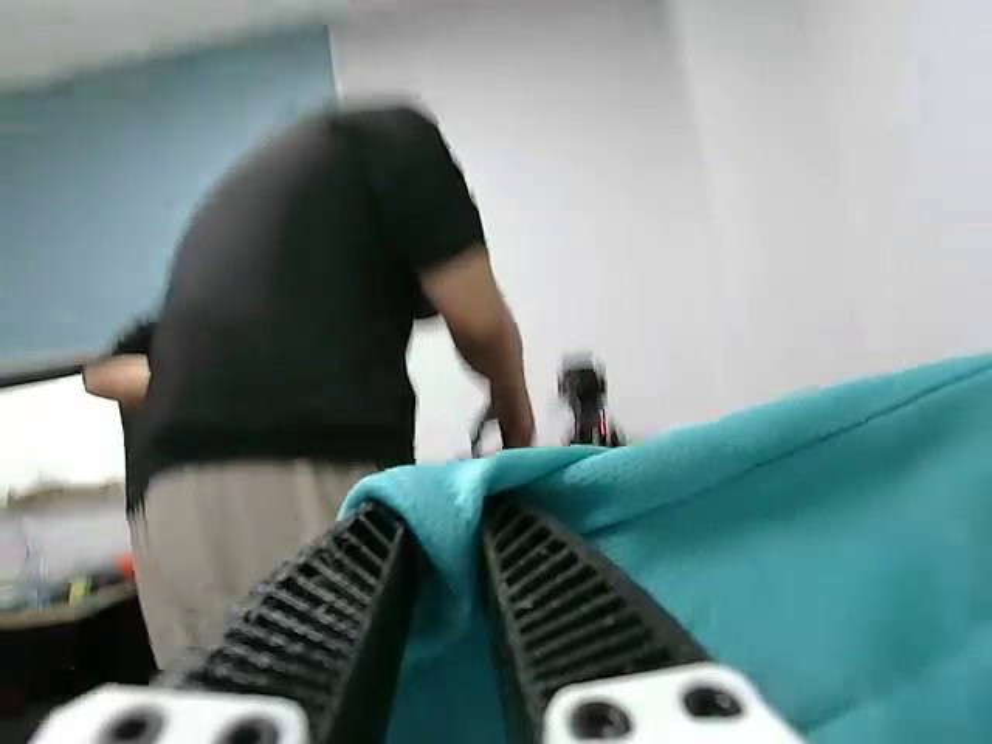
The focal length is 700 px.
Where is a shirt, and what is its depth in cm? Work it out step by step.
Pixel: (295, 298)
Edges: (261, 458), (374, 108)
Size in pixels = √((374 − 261)² + (458 − 108)²) = 368 px
Physical size ≈ 38.8 cm
Distance = focal length × physical size ÷ size in pixels = 700 × 38.8 ÷ 368 = 73.8 cm
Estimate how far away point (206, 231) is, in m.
0.767
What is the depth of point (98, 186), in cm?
281.3
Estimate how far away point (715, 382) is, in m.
1.489
